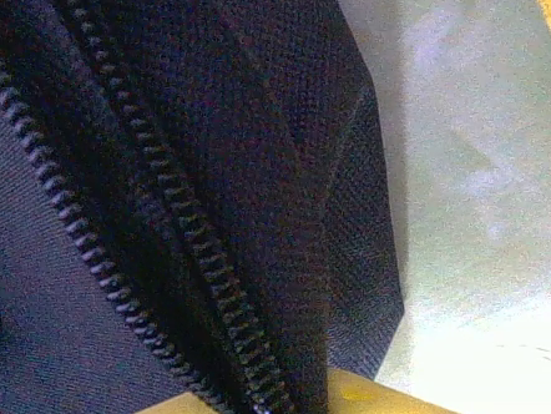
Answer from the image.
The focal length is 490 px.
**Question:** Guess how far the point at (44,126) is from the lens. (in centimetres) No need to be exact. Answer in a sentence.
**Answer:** The depth of the point at (44,126) is 6 centimetres.

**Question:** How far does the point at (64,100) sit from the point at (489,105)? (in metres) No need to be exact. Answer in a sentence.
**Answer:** Measured point to point, the point at (489,105) and the point at (64,100) are 0.07 metres apart.

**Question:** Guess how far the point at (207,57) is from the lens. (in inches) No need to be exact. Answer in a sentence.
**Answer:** The estimated depth of the point at (207,57) from the camera is 3 inches.

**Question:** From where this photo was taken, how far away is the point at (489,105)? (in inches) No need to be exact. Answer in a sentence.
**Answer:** From the viewpoint of this photo, the point at (489,105) is 3 inches away.

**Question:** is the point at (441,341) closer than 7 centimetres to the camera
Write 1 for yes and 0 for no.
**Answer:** 0

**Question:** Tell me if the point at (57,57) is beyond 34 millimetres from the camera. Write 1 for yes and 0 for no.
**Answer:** 1

